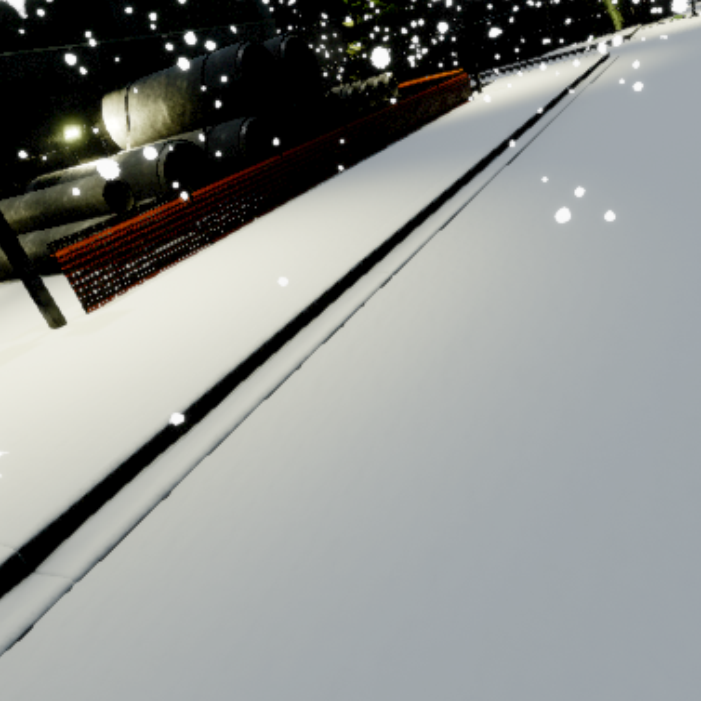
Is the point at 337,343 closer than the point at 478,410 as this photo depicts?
No

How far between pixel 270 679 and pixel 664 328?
3717 millimetres

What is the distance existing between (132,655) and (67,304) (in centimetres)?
944

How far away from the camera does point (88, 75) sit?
67.6 feet

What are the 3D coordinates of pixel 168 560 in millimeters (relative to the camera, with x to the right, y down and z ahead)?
(-1135, 1349, 3908)

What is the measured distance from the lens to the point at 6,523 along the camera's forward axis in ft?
14.7

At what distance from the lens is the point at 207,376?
18.7 feet

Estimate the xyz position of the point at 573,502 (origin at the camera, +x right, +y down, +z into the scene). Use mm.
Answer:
(1249, 853, 3145)

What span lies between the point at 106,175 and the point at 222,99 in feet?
52.4

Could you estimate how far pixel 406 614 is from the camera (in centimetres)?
287

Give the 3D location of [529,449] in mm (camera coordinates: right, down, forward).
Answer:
(1158, 639, 3687)

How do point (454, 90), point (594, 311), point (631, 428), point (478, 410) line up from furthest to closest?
point (454, 90)
point (594, 311)
point (478, 410)
point (631, 428)

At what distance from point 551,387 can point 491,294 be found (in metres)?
2.11

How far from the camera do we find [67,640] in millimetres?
3563

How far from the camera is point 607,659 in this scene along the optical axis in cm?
230

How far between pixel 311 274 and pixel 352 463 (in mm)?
4146

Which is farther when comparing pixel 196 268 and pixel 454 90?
pixel 454 90

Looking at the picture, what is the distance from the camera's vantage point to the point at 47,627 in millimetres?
3724

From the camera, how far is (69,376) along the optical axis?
7.10m

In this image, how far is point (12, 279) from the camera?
16102mm

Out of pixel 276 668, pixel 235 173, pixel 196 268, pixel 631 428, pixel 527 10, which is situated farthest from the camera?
pixel 527 10

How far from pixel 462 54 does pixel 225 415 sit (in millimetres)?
43857

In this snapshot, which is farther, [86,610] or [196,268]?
[196,268]
